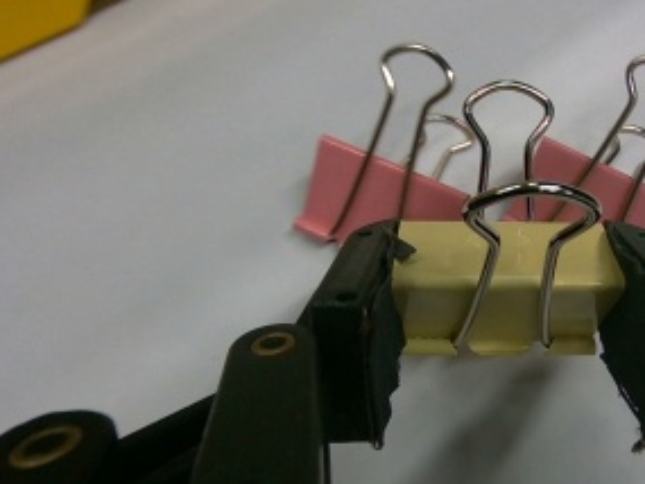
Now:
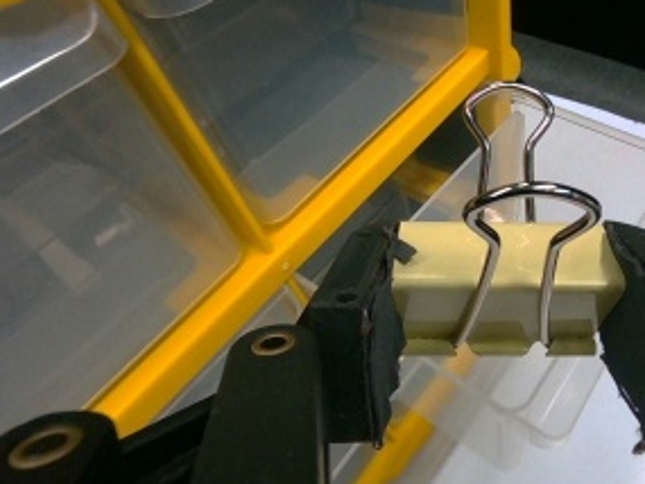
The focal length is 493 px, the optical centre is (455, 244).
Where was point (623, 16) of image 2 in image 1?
out of view
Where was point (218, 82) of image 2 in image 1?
out of view
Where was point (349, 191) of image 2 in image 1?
out of view
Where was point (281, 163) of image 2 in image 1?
out of view
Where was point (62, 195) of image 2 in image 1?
out of view
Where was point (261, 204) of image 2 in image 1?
out of view
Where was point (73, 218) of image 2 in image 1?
out of view
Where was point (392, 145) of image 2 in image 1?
out of view
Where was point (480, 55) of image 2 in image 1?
out of view
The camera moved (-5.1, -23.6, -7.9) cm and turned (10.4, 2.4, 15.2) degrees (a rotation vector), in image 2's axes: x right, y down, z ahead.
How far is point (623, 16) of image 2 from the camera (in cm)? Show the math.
Same point in image 1: out of view, so can't triangulate
Depth by eye ≈ 130.6 cm
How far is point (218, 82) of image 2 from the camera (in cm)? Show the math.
Same point in image 1: out of view, so can't triangulate
Depth by eye ≈ 11.4 cm
